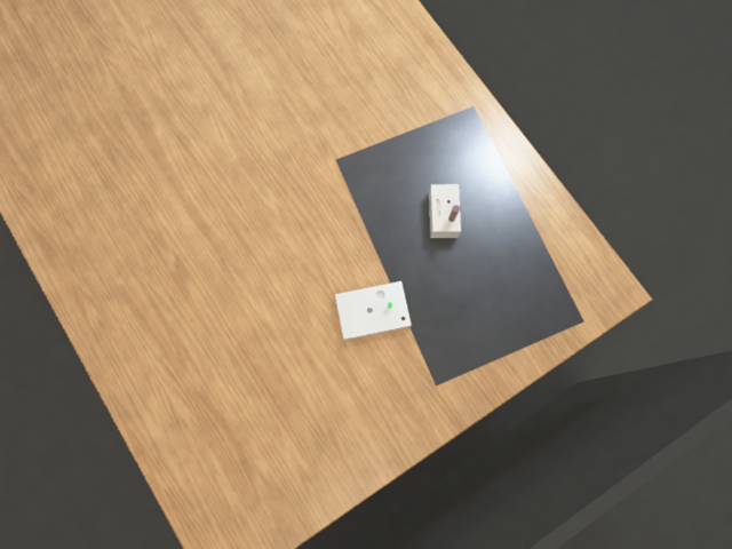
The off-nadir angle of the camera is 14 degrees.
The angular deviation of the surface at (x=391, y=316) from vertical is 90 degrees.
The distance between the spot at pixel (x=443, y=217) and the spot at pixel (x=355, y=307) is 24 cm.
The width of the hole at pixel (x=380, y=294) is 2 cm.
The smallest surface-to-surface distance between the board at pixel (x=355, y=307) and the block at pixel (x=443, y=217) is 11 cm.
